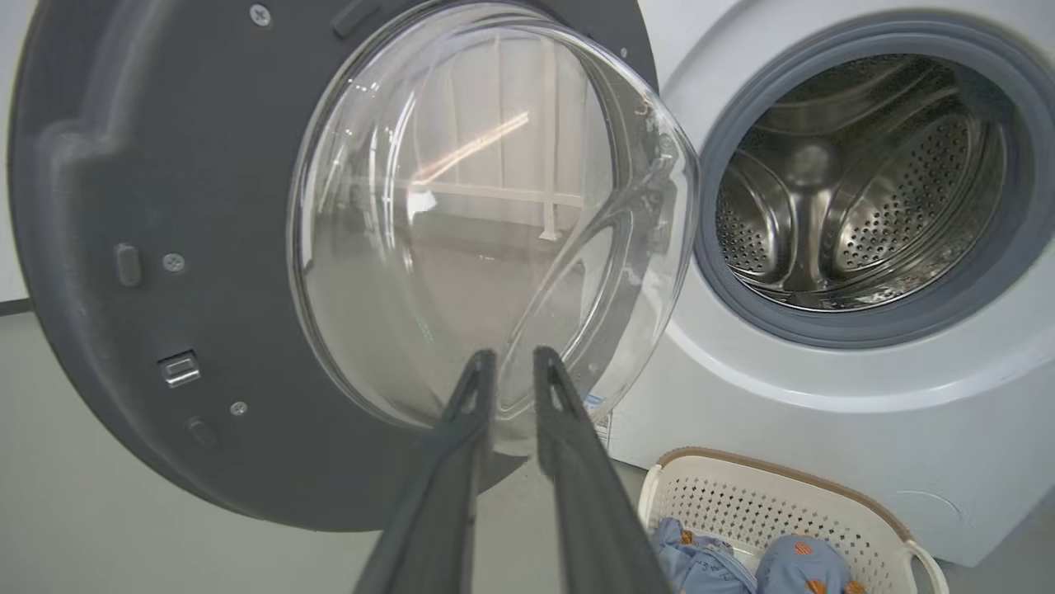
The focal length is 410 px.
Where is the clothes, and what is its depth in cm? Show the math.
Position in the image: (790, 568)
Edges: (759, 563), (847, 563)
Apparent size = 847 − 759 = 88 px
Physical size ≈ 9.6 cm
Depth = focal length × physical size / apparent size = 410 × 9.6 / 88 = 44.7 cm
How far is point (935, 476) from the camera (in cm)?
45.4
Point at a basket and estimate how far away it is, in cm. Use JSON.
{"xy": [766, 496], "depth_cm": 52.2}
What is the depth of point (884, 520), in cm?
44.1
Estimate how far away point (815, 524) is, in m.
0.50
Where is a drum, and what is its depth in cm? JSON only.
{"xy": [848, 181], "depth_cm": 63.8}
